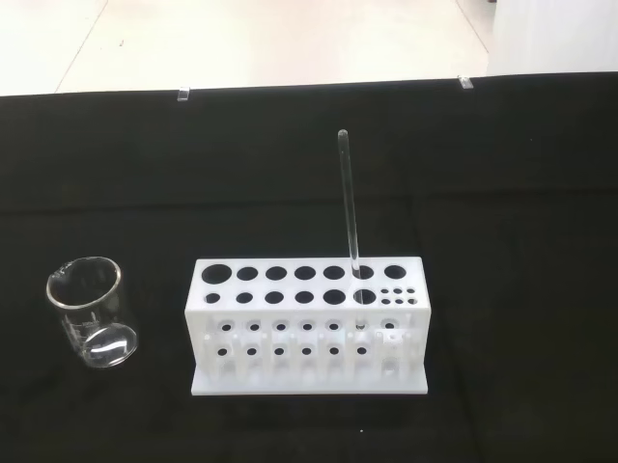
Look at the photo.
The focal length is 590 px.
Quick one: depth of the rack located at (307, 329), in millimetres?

558 mm

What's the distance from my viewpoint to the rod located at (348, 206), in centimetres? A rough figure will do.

52 cm

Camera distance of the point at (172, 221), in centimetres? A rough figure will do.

78 cm

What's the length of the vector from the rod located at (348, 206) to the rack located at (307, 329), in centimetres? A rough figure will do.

13 cm

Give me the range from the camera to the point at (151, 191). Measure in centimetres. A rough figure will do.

83 cm

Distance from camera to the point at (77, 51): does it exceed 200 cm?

yes

